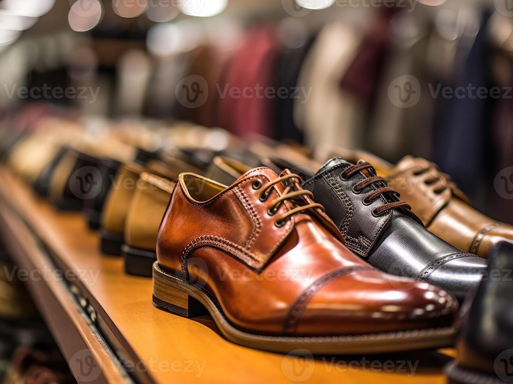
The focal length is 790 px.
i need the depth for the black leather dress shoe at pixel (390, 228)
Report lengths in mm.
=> around 761 millimeters
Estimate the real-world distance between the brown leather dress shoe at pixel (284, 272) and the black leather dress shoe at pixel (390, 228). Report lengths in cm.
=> around 11.6 centimeters
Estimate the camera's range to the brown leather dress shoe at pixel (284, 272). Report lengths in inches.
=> around 28.7 inches
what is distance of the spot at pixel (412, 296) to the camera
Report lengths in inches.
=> around 27.3 inches
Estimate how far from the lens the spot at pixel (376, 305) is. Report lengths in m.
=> around 0.697 meters
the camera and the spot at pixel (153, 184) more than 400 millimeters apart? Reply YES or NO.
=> YES
